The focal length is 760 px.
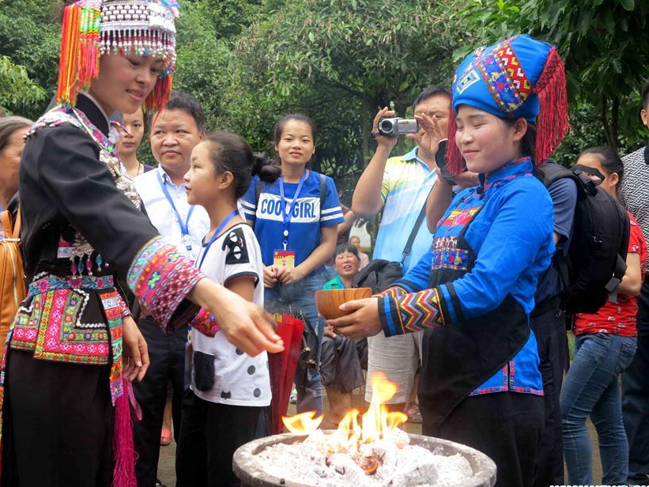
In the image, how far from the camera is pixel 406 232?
4731mm

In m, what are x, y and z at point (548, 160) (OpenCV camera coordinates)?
(1.02, -0.38, 3.50)

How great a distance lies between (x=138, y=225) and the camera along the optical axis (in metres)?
2.02

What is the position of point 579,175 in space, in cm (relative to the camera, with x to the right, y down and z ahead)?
(116, -31, 350)

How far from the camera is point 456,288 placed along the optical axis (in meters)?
2.56

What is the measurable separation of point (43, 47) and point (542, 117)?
17345mm

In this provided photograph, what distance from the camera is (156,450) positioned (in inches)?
153

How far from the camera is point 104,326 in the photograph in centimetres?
232

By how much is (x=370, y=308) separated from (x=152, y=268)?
0.87 m

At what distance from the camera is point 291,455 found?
7.84ft

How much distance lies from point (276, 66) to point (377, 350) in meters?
8.55

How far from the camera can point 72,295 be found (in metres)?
2.29

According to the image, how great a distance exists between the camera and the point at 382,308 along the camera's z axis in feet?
8.45

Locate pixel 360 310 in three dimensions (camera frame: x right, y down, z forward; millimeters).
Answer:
(120, 226, 2580)

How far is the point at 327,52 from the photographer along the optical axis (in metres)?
12.1

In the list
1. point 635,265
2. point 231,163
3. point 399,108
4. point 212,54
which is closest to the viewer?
point 231,163

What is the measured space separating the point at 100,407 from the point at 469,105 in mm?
1654

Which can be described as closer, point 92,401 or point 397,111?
point 92,401

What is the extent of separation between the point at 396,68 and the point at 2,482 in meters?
10.7

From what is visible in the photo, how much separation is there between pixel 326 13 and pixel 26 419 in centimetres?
1082

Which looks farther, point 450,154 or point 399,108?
point 399,108

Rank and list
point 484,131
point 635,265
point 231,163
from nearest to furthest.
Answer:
point 484,131
point 231,163
point 635,265

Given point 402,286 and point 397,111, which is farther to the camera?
point 397,111
